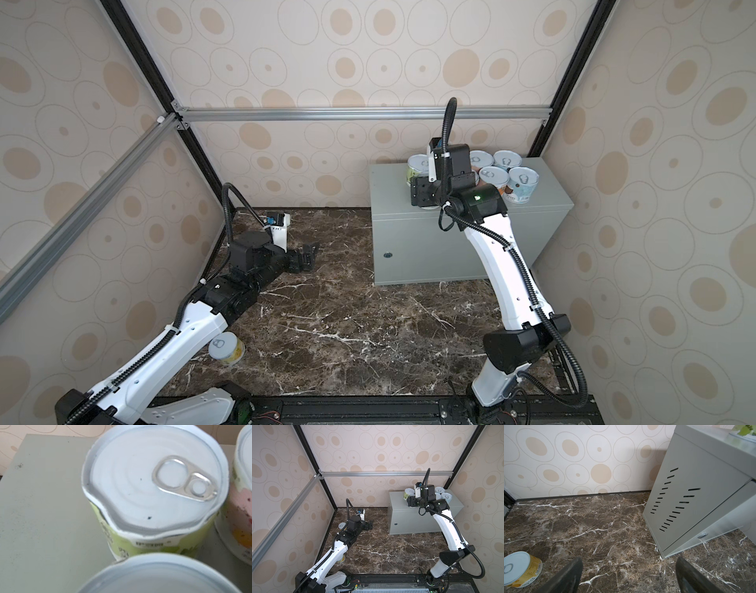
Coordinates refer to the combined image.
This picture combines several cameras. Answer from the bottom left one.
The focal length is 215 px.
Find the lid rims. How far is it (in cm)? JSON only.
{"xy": [150, 532], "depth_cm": 9.2}
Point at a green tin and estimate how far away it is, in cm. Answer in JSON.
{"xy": [151, 490], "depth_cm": 10.1}
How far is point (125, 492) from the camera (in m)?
0.10
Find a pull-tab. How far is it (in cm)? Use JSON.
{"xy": [184, 482], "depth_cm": 10.1}
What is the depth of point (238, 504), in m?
0.12
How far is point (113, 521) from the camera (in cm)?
9.4
